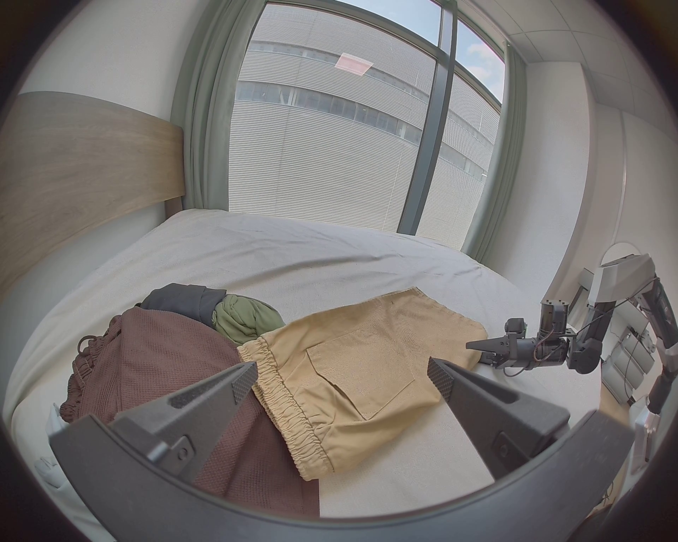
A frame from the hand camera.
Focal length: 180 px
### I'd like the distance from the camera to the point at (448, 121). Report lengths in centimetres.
Approx. 106.0 centimeters

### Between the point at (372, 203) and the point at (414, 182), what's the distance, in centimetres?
Approx. 40.6 centimeters

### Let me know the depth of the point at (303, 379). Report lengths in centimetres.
Approx. 18.9 centimeters

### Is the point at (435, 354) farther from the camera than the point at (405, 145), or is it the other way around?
The point at (405, 145)

